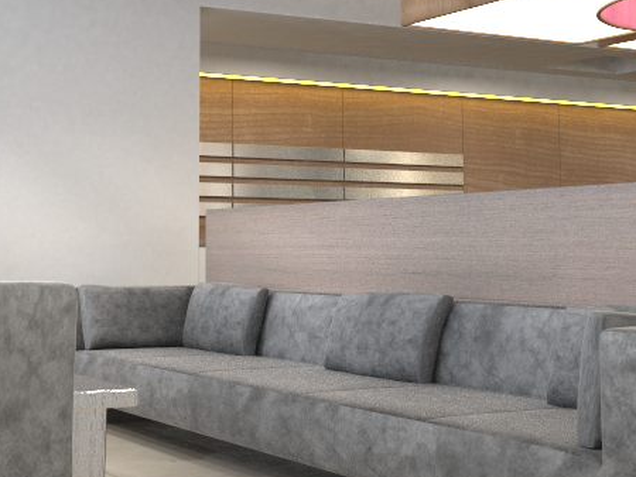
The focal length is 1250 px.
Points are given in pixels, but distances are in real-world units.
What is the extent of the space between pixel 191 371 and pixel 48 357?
353 centimetres

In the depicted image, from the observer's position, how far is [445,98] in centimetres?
948

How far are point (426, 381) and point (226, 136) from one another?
4.43m

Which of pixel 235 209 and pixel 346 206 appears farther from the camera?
pixel 235 209

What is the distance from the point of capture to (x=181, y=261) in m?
6.89

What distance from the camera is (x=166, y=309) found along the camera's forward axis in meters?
5.92

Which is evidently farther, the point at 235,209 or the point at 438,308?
the point at 235,209

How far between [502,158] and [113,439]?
522cm

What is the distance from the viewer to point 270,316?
5439 millimetres

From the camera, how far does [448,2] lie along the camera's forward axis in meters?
5.77

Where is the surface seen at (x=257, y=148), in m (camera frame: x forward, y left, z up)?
(8.60, 0.42, 0.62)

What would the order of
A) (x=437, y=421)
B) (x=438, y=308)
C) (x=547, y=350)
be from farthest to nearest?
(x=438, y=308) → (x=547, y=350) → (x=437, y=421)

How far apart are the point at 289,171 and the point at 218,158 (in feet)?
1.81

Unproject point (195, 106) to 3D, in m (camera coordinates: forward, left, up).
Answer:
(6.94, 0.69, 0.74)

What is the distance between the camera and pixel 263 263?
586 cm

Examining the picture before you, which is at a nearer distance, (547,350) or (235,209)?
(547,350)

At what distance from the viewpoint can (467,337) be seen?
4.29 metres

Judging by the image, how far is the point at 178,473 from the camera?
4509mm

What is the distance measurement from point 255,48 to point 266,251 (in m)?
2.90

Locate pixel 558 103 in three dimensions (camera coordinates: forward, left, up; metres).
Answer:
(10.06, -1.91, 1.08)

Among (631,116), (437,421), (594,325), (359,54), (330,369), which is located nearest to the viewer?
(594,325)

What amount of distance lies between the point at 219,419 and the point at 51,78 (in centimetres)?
276

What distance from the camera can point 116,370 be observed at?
5255 millimetres
